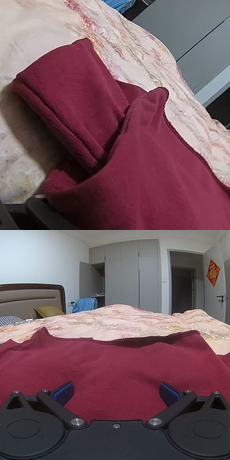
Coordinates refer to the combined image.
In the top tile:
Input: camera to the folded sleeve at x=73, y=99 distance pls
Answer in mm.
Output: Roughly 161 millimeters.
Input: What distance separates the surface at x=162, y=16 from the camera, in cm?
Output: Roughly 283.3 centimeters.
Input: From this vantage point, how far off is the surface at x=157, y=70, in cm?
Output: Roughly 94.8 centimeters.
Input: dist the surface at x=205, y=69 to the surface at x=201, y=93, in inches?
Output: Roughly 12.7 inches.
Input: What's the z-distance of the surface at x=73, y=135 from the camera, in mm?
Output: Roughly 139 millimeters.
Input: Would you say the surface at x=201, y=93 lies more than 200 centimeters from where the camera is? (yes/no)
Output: Yes.
